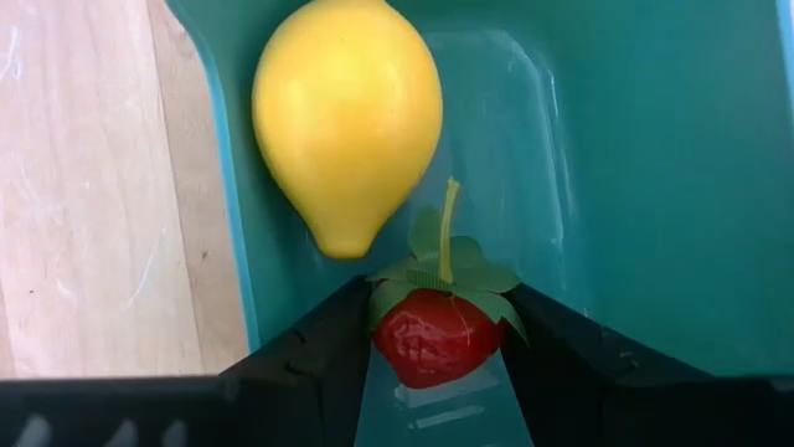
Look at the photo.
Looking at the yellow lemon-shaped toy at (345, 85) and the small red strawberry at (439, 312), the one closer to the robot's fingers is the small red strawberry.
